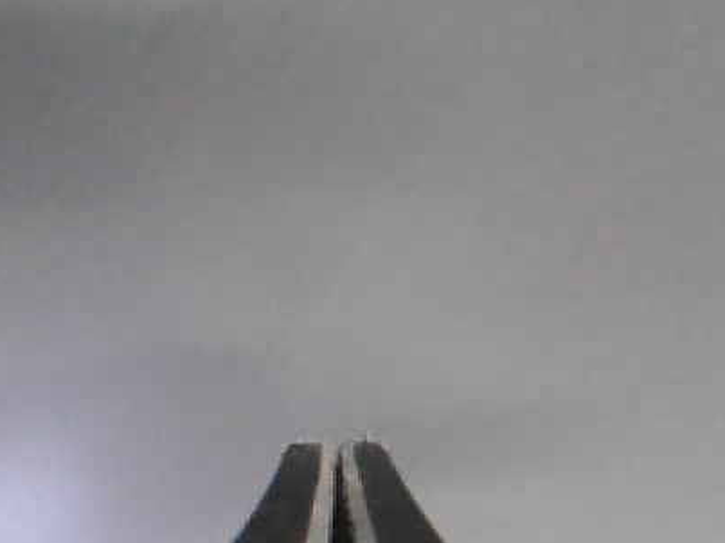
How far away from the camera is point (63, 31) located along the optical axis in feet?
0.465

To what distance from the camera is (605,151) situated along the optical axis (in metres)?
0.166

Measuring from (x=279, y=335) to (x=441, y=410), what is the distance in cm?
4.1

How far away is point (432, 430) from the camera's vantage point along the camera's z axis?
199mm

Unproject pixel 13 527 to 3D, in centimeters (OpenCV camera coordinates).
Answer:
(-7.9, 5.8, 19.9)

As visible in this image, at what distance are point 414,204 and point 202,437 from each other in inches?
2.80

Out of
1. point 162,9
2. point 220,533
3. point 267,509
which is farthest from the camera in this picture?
point 220,533

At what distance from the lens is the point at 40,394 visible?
0.179 m

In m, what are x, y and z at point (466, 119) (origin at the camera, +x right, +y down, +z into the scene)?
(0.019, -0.027, 0.160)

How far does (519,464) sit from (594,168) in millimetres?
76

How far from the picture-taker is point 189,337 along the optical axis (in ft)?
0.582

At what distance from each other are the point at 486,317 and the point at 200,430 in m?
0.066

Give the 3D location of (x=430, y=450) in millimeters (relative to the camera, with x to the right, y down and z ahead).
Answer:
(16, 41, 202)

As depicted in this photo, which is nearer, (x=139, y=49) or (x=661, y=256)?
(x=139, y=49)

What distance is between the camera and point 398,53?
5.98 inches

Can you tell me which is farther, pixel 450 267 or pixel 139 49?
pixel 450 267

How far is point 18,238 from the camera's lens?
0.159 meters

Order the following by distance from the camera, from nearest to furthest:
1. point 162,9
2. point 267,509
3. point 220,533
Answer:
point 267,509 < point 162,9 < point 220,533

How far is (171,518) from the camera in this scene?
206 mm

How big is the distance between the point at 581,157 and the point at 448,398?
0.198 feet

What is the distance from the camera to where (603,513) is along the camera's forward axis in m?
0.221

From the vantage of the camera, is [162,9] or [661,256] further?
[661,256]

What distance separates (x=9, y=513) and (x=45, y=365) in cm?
4.5
